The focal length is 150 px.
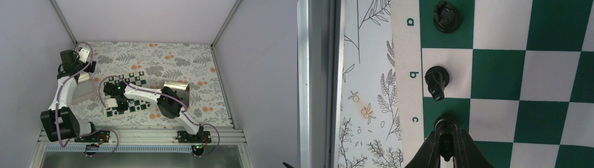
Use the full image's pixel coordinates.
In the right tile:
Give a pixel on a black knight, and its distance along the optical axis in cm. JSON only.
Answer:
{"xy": [436, 81], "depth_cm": 9.1}

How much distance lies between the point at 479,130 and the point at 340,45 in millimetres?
129

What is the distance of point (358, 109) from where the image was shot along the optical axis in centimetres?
12.8

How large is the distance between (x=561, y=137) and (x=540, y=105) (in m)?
0.03

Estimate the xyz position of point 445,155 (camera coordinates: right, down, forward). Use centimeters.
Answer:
(-0.1, 4.1, 8.8)

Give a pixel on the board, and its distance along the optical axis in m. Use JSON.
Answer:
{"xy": [542, 80], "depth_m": 0.109}

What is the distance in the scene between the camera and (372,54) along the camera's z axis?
11.5 cm

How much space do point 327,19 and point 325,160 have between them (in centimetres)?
13.4

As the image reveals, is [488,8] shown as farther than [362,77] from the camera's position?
No

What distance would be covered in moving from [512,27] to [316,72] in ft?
0.51

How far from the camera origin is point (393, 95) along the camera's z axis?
0.403ft

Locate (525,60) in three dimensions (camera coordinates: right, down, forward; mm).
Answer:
(57, -17, 107)

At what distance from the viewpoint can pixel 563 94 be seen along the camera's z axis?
0.364 feet

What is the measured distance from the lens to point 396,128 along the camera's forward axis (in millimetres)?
130

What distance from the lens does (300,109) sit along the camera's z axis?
0.13 metres

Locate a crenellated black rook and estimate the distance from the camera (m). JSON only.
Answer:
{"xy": [447, 16], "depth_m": 0.081}

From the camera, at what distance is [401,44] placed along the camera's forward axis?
0.11 m

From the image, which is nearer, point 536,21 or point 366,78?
point 536,21

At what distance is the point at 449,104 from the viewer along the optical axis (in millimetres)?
119
